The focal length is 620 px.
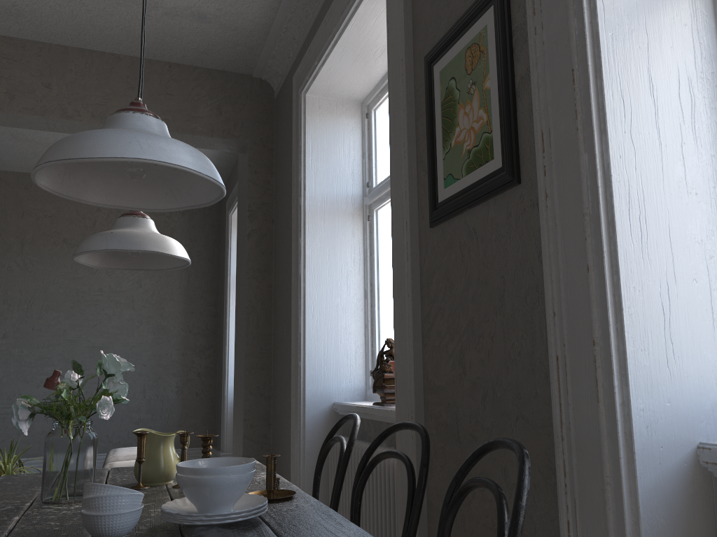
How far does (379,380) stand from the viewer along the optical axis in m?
3.03

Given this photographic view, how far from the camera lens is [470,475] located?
178 cm

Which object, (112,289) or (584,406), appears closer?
(584,406)

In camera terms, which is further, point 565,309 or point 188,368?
point 188,368

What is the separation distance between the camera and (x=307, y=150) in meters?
3.76

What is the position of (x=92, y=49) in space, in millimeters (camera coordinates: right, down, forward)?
(-2017, -1505, 4266)

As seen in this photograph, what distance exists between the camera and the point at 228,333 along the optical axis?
6.44 meters

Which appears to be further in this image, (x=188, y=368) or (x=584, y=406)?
(x=188, y=368)

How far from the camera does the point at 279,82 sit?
454 cm

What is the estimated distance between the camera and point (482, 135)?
1.80m

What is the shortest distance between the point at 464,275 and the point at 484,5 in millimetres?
793

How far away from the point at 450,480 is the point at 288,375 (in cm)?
219

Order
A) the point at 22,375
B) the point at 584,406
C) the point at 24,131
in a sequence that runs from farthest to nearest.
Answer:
the point at 22,375
the point at 24,131
the point at 584,406

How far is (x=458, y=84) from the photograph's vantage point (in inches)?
76.5

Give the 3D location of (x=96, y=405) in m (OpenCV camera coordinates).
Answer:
(-0.80, 0.38, 1.71)

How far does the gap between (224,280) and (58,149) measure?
596 centimetres

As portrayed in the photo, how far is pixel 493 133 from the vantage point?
1.73 metres

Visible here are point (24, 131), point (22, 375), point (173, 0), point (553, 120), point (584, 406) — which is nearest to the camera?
point (584, 406)

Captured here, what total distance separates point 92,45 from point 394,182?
9.84 feet

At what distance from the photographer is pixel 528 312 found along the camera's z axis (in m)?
1.56

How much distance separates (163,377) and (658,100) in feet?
21.4

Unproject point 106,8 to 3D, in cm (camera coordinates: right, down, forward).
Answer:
(-171, -159, 379)

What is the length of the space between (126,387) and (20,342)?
5537 millimetres
